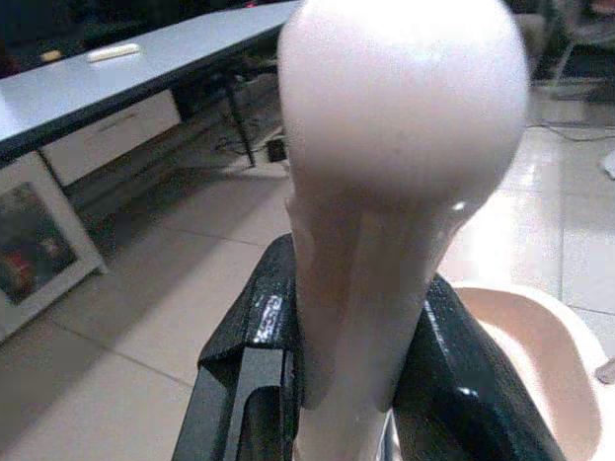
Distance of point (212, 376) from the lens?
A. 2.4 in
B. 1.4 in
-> A. 2.4 in
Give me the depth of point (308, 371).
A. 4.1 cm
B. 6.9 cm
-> B. 6.9 cm
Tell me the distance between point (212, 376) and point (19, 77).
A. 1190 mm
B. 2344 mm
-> A. 1190 mm
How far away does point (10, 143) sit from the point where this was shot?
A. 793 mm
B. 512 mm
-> B. 512 mm
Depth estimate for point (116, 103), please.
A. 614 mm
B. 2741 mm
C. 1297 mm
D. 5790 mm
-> A. 614 mm
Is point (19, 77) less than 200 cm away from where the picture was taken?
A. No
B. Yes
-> B. Yes
